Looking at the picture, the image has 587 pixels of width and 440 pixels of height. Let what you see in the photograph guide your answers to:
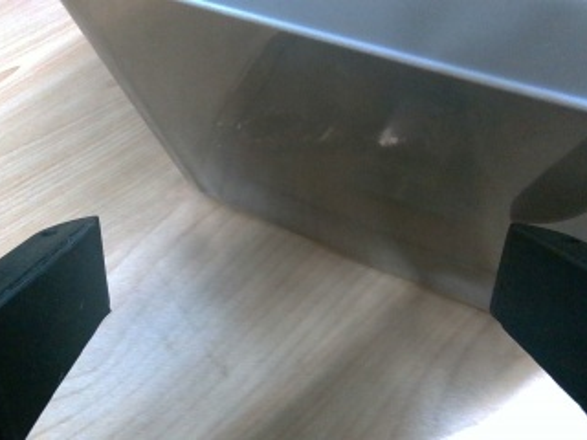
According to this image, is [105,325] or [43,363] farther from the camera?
[105,325]

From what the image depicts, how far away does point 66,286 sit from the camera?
0.236 ft

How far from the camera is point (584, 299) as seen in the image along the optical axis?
74 mm

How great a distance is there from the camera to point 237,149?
134 millimetres

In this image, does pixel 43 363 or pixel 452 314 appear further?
pixel 452 314

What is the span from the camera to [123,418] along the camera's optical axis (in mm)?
140

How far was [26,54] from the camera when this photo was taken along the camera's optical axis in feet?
0.76

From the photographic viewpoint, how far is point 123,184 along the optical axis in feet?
0.61

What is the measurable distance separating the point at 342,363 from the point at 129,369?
81 mm

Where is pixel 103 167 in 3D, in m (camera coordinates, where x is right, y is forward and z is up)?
(-0.094, 0.191, 0.026)

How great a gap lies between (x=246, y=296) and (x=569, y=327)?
0.11 m

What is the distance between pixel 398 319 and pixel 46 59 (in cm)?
24.4

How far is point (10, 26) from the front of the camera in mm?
244

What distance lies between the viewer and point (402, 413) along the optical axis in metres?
0.14

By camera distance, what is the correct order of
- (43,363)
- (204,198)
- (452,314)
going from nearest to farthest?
(43,363), (452,314), (204,198)

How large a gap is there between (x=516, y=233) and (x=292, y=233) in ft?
0.32

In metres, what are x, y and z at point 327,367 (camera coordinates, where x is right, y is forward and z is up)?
(0.012, 0.147, -0.054)

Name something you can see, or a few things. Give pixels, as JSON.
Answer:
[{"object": "box wall", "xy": [387, 165]}]
